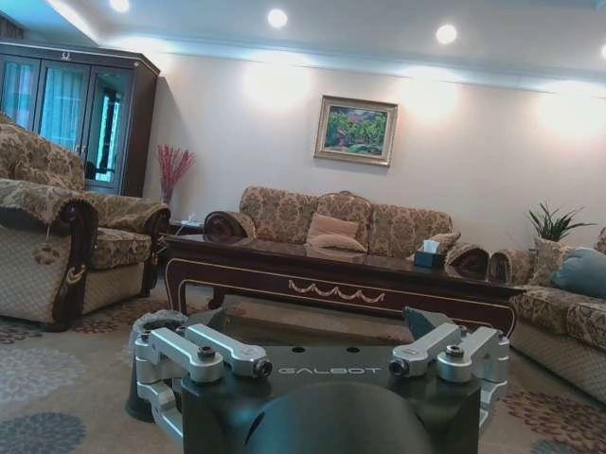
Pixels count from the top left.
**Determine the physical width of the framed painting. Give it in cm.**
about 76.5 cm

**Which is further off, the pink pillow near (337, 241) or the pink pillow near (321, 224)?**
the pink pillow near (321, 224)

